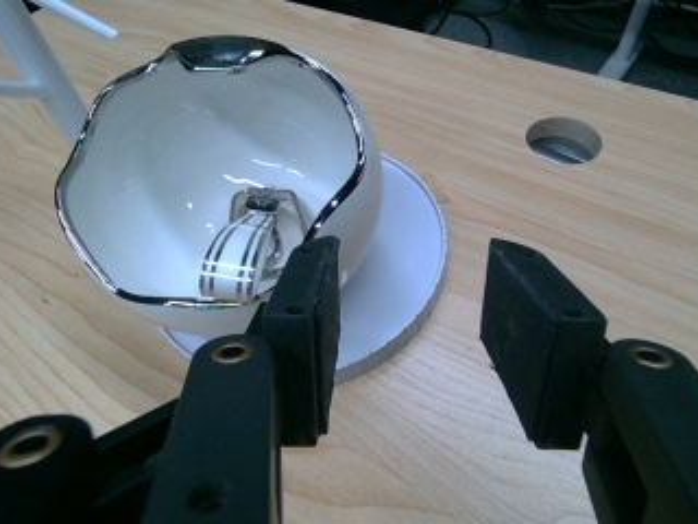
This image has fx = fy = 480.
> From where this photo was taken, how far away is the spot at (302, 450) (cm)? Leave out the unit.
21.2
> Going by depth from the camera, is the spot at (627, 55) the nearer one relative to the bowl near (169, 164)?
no
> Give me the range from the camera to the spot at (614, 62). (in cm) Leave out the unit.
131.4
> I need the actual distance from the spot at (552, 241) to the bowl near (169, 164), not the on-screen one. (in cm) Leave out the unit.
21.7
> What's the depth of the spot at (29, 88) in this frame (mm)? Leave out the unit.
252
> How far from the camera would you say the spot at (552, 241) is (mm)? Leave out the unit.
266
